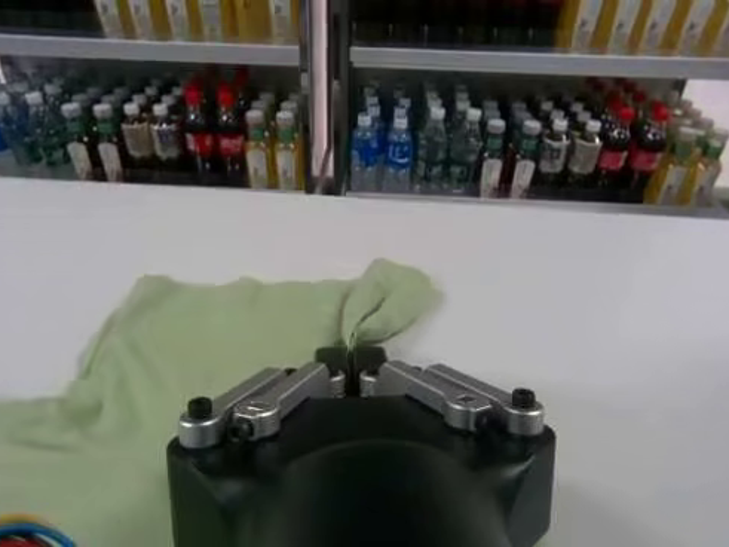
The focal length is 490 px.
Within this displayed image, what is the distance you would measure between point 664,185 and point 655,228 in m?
0.950

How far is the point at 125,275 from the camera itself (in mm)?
260

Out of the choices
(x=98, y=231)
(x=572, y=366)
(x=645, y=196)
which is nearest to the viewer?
(x=572, y=366)

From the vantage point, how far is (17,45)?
40.11 inches

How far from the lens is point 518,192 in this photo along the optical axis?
114.6 centimetres

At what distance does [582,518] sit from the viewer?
0.163m

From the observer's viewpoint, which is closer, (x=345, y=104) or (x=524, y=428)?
(x=524, y=428)

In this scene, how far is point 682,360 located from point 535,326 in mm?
66

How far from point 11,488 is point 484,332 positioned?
195 mm

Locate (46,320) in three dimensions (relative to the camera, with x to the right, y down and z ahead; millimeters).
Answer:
(-150, 22, 230)

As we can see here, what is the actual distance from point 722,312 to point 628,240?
7.0 centimetres

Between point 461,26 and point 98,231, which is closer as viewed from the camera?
point 98,231

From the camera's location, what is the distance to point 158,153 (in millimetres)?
1154

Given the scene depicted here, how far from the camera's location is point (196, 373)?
20.7 cm

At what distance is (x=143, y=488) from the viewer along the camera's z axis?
0.165 metres

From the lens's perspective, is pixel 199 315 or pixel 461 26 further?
pixel 461 26

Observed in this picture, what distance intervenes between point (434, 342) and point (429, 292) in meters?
0.036

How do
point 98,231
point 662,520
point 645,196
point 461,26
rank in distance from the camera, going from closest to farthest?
point 662,520 < point 98,231 < point 461,26 < point 645,196

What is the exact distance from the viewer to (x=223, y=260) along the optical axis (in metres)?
0.273

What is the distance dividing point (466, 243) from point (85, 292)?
0.691 feet

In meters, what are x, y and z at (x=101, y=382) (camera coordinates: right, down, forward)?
(-0.108, 0.045, 0.200)

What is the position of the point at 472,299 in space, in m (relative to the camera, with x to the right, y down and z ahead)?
(0.056, 0.013, 0.254)

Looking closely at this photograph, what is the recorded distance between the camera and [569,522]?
0.162m
